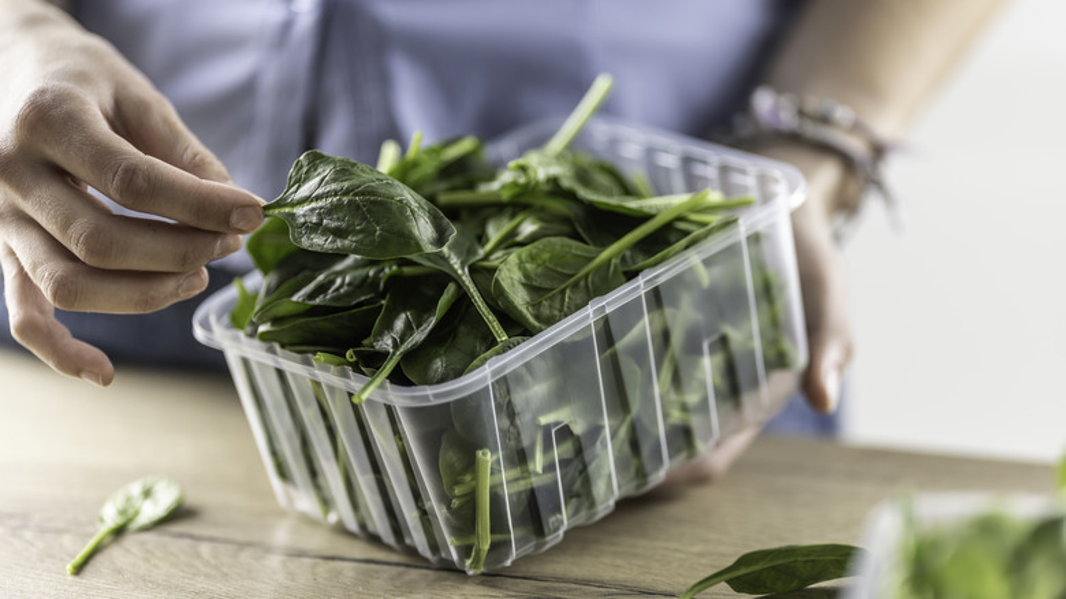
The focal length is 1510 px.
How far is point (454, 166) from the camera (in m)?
0.463
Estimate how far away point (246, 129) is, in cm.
52.6
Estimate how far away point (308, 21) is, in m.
0.506
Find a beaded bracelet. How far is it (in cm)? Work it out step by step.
Location: (824, 136)
Opposite edges: (750, 96), (902, 218)
Span in pixels = sqrt((902 - 750)**2 + (218 - 96)**2) = 195 px
Physical span ~ 7.2 cm
Distance from the camera = focal length * physical span / span in pixels = 1510 * 7.2 / 195 = 55.8 cm
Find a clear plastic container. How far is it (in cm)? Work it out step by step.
Location: (547, 386)
Opposite edges: (280, 501), (793, 271)
Span in pixels = sqrt((793 - 280)**2 + (501 - 271)**2) = 562 px
Physical span ~ 15.2 cm
Distance from the camera = focal length * physical span / span in pixels = 1510 * 15.2 / 562 = 40.8 cm
